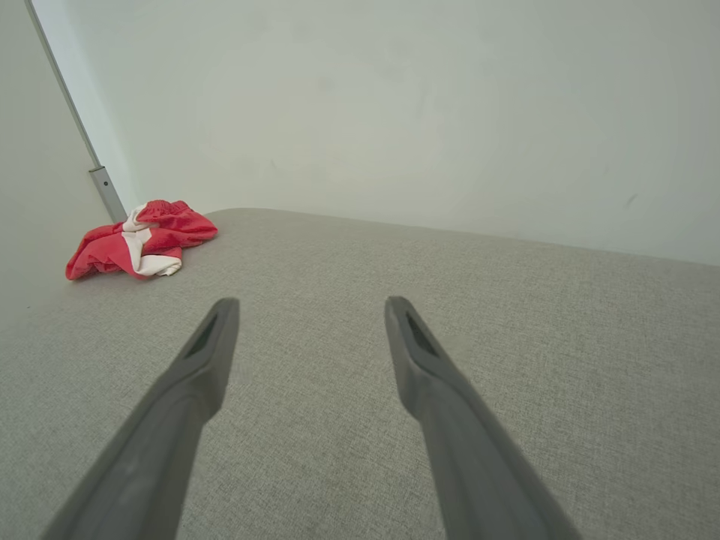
Q1. Where along the depth axis is the point at (x=59, y=412), counting from the camera?
[a] 43.9 centimetres [b] 24.7 centimetres
A1. b

Q2. Measure the point at (x=22, y=40) to the point at (x=59, y=412), straight line.
[a] 61.0 centimetres [b] 142.0 centimetres [c] 93.1 centimetres [d] 216.7 centimetres
A2. c

Q3. How far away from the viewer does the point at (x=23, y=88) sit?
[a] 16.0 centimetres [b] 34.2 centimetres [c] 73.0 centimetres
A3. c

Q4. Depth estimate for the point at (x=708, y=247), please.
[a] 71.0 centimetres [b] 43.9 centimetres
A4. b

Q5. What's the distance between the point at (x=422, y=76) and the point at (x=23, y=88)?
[a] 88.2 centimetres [b] 153.8 centimetres
A5. a

Q6. Is the point at (x=315, y=466) less than 38 centimetres away from where the picture was taken?
[a] No [b] Yes
A6. b

Q7. Camera-wise, the point at (x=422, y=76) or the point at (x=628, y=486), which is closer?
[a] the point at (x=422, y=76) [b] the point at (x=628, y=486)
A7. b

Q8. In this picture, how far from the camera is the point at (x=22, y=40)?
[a] 114.2 centimetres [b] 184.2 centimetres [c] 70.9 centimetres [d] 43.9 centimetres
A8. c

